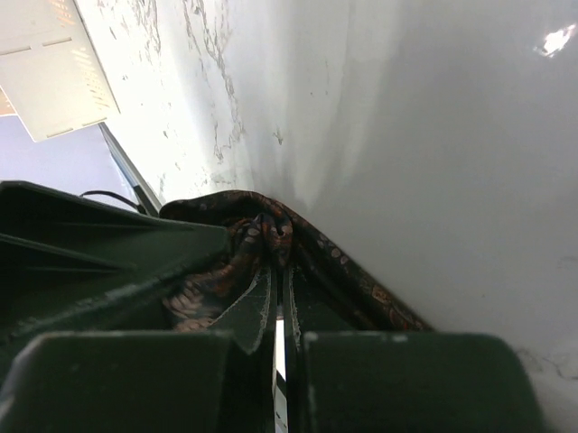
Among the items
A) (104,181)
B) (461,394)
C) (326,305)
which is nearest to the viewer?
(461,394)

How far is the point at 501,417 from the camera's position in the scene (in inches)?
1.17

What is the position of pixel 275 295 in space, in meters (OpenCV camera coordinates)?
(-0.004, 0.023, 0.106)

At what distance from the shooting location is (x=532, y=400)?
1.22 inches

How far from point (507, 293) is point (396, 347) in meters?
0.050

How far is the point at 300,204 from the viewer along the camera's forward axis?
0.419ft

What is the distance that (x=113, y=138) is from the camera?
1.928 feet

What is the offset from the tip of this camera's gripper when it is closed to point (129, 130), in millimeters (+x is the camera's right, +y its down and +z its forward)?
(-174, -118, 242)

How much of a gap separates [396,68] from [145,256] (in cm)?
10.0

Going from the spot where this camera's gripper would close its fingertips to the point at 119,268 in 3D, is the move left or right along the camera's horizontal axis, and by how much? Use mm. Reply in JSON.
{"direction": "left", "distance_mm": 54}

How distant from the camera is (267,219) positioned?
0.137 metres

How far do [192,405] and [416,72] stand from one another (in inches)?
2.54

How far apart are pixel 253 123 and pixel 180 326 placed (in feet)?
0.260

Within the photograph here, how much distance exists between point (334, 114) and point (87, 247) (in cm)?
9.7

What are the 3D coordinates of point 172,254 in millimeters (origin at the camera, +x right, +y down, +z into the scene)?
(-41, 13, 126)

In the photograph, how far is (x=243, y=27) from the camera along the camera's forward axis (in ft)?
0.353

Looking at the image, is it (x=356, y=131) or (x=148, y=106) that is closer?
(x=356, y=131)

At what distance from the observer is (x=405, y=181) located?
0.080 meters

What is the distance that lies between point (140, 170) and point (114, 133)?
0.385ft

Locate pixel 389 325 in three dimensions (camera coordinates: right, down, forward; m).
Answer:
(0.031, 0.032, 0.105)

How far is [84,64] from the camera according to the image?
1.147 ft

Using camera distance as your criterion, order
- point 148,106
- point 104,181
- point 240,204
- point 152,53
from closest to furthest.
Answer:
point 240,204 < point 152,53 < point 148,106 < point 104,181

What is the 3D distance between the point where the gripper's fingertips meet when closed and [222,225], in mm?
32

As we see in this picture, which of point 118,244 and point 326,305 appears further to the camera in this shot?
point 118,244

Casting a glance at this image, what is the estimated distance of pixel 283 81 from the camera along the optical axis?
0.103 meters

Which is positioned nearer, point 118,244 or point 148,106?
point 118,244

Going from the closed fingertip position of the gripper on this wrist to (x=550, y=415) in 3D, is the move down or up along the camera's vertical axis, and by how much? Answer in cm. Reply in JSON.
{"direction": "down", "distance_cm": 2.2}
